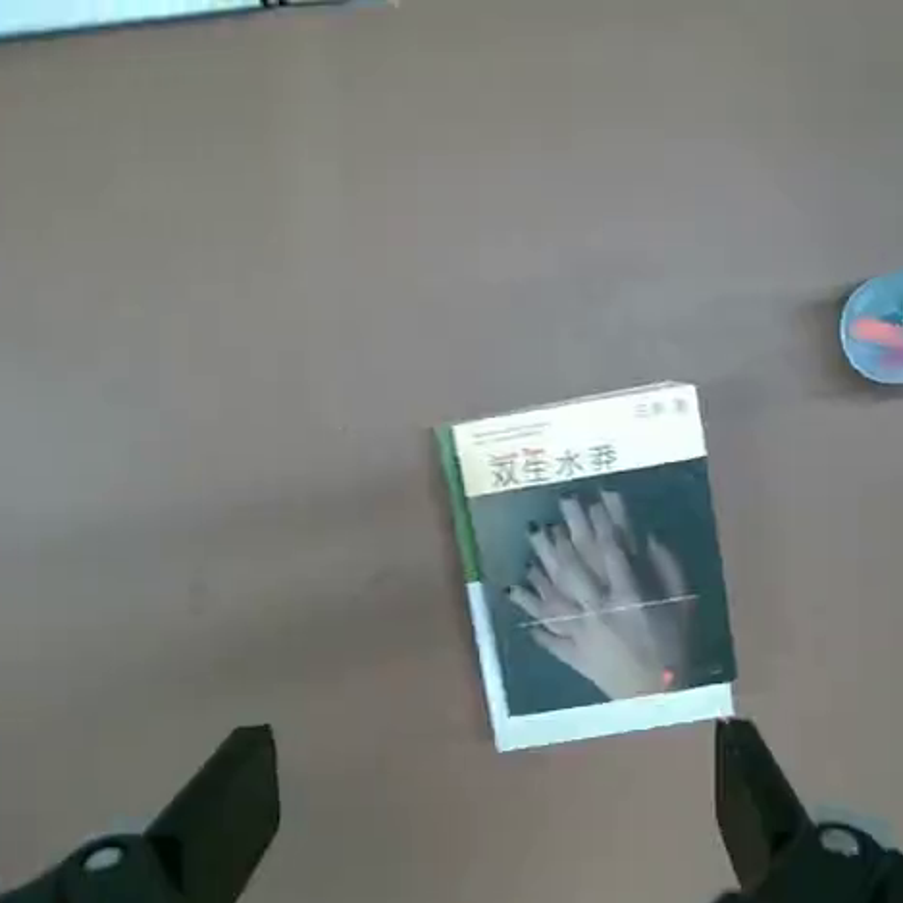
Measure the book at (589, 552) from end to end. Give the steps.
Physical size ≈ 24.3 cm
Endpoints: (565, 403), (620, 733)
Size in the image = sqrt((620 - 565)^2 + (733 - 403)^2) = 335 px
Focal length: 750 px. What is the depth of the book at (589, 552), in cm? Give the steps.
Distance from the camera = focal length * physical size / size in the image = 750 * 24.3 / 335 = 54.4 cm
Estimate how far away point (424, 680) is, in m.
0.57
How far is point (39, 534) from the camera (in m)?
0.55
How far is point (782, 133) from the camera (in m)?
0.55
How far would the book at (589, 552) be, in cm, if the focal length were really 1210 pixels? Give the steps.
Distance from the camera = focal length * physical size / size in the image = 1210 * 24.3 / 335 = 87.8 cm
